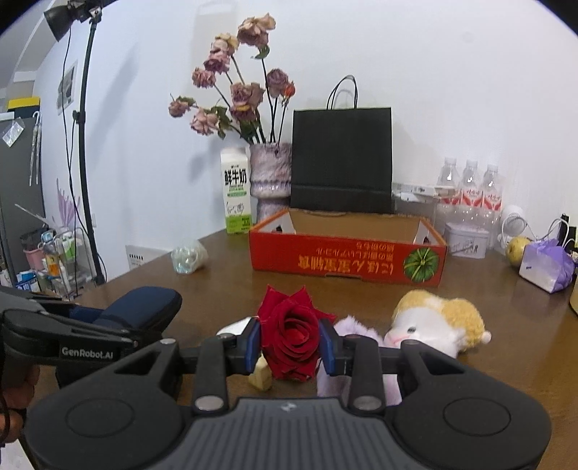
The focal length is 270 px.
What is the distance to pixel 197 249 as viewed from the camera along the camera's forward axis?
17.96 inches

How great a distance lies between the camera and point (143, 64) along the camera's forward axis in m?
0.832

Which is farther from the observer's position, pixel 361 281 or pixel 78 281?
pixel 78 281

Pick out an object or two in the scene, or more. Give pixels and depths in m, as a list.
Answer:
- red rose (291,334): 0.135 m

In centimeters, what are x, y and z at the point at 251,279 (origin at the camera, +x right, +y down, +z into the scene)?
(-6.3, 3.1, 44.0)

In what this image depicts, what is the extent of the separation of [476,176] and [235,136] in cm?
73.4

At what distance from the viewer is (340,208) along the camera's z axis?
25.06 inches

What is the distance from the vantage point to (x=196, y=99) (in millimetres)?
809

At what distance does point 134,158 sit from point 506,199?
4.649 feet

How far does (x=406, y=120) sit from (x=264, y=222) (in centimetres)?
47.7

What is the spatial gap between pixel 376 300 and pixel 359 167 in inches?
14.07

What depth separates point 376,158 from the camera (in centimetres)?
56.2

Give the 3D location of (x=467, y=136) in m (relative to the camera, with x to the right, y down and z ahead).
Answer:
(0.470, -0.330, 0.540)

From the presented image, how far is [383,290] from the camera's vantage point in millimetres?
392

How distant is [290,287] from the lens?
0.409 metres

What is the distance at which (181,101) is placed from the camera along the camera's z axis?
627 mm

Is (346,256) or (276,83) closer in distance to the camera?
(346,256)

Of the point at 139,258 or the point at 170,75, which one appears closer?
the point at 170,75
